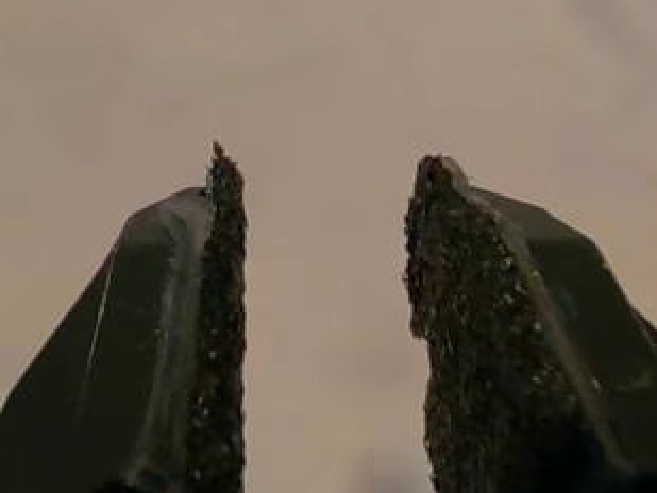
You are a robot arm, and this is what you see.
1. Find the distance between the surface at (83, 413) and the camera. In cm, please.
6.5 centimeters.
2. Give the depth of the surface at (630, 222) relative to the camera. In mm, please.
Roughly 250 millimeters from the viewpoint.
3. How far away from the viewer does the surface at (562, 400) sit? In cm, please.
It's 6.8 centimeters away.
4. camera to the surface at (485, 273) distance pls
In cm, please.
It's roughly 8.3 centimeters from the lens.
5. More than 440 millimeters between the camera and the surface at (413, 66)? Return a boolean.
false
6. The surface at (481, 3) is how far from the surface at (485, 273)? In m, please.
Somewhere around 0.262 meters.
